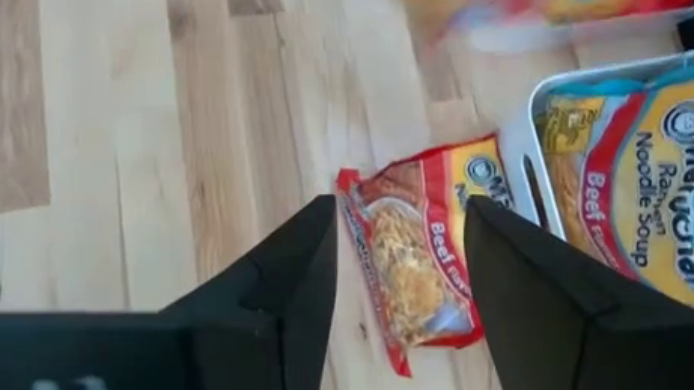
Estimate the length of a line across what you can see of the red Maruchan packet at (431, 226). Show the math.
Physical size: about 12.3 cm
Opposite edges: (414, 157), (463, 347)
Size in pixels = sqrt((463 - 414)^2 + (347 - 157)^2) = 196 px
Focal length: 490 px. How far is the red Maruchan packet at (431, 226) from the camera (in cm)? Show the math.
Depth = focal length * physical size / size in pixels = 490 * 12.3 / 196 = 30.8 cm
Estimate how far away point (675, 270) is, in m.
0.231
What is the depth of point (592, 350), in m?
0.057
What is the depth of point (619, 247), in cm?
25.4
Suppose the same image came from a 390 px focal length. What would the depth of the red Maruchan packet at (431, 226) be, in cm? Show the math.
Depth = focal length * physical size / size in pixels = 390 * 12.3 / 196 = 24.5 cm
